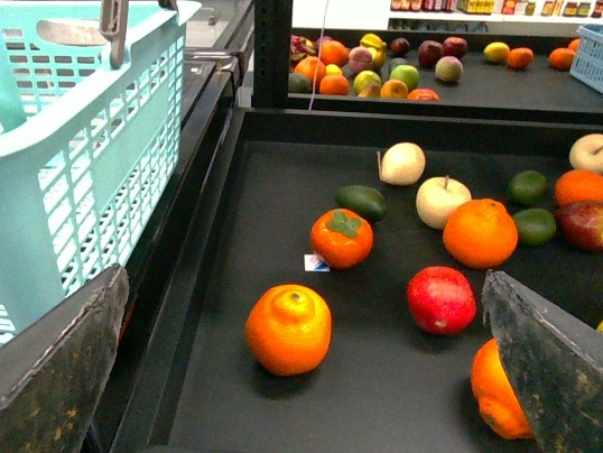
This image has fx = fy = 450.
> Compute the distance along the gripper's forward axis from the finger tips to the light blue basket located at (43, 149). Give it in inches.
Something like 4.9 in.
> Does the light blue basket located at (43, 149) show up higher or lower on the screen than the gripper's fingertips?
In the image, the light blue basket located at (43, 149) appears higher than the gripper's fingertips.
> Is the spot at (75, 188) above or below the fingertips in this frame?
In the frame, the spot at (75, 188) is above the fingertips.
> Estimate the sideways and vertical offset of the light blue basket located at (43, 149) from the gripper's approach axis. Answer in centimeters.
You'd move 11.9 cm to the left and 2.5 cm down.
